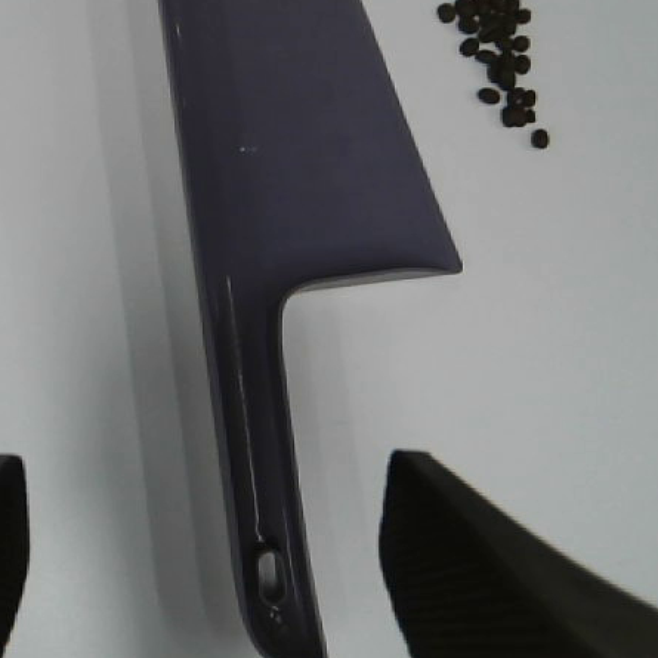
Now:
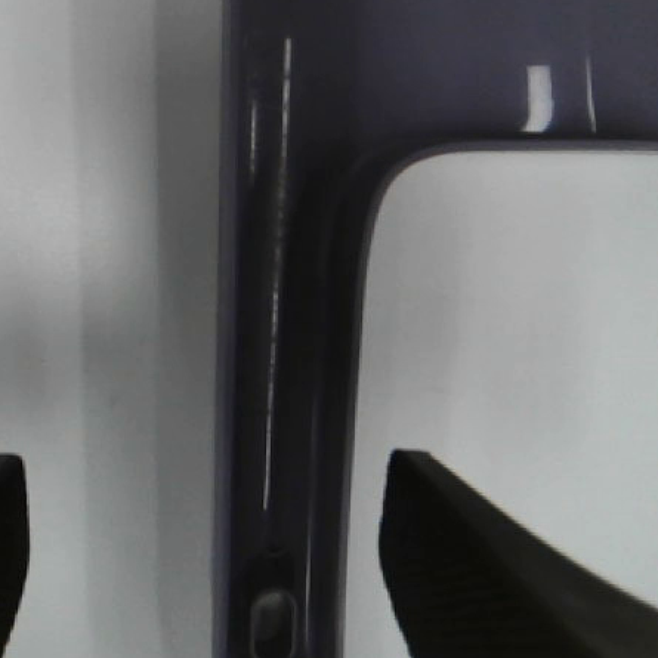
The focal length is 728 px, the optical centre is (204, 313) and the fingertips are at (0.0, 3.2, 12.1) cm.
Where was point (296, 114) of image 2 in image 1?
[233, 278]
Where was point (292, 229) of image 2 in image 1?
[242, 339]
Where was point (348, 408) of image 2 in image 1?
[291, 441]
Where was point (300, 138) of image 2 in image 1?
[238, 290]
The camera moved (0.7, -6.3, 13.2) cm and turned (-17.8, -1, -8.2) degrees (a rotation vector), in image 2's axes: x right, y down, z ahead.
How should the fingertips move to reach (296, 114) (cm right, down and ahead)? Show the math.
Same point in image 1: (233, 278)
Lens distortion: small
Without the rotation = (233, 278) rotated by (17.8, 1, 8.2) degrees = (270, 47)
Parallax in y = 47 - 114 = -67 px
Pixels from centre = 47 - 313 = -266 px
Depth = (focal length * move down - pixels from centre * move ahead) / parallax = (728 * (-6.3) - (-266) * 13.2) / (-67) = (-4586.4 - (-3511.2)) / (-67) = -1075.2 / (-67) = 16.0 cm
Right of the camera = (x - centre x) * depth / focal length = (296 - 204) * 16.0 / 728 = 2.0 cm
Down from the camera = (y - centre y) * depth / focal length = (114 - 313) * 16.0 / 728 = -4.4 cm
From the fingertips = (right, down, depth) - fingertips = (2.0, -4.4, 16.0) - (0.0, 3.2, 12.1) = (2.0, -7.6, 3.9) cm
Between the fingers? no
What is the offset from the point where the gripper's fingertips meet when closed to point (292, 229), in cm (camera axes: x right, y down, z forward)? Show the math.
Same point in image 1: (242, 339)
Lens distortion: small
Without the rotation = (242, 339) rotated by (17.8, 1, 8.2) degrees = (269, 115)
Parallax in y = 115 - 229 = -114 px
Pixels from centre = 115 - 313 = -198 px
Depth = (focal length * move down - pixels from centre * move ahead) / parallax = (728 * (-6.3) - (-198) * 13.2) / (-114) = (-4586.4 - (-2613.6)) / (-114) = -1972.8 / (-114) = 17.3 cm
Right of the camera = (x - centre x) * depth / focal length = (292 - 204) * 17.3 / 728 = 2.1 cm
Down from the camera = (y - centre y) * depth / focal length = (229 - 313) * 17.3 / 728 = -2.0 cm
From the fingertips = (right, down, depth) - fingertips = (2.1, -2.0, 17.3) - (0.0, 3.2, 12.1) = (2.1, -5.2, 5.2) cm
Between the fingers? no
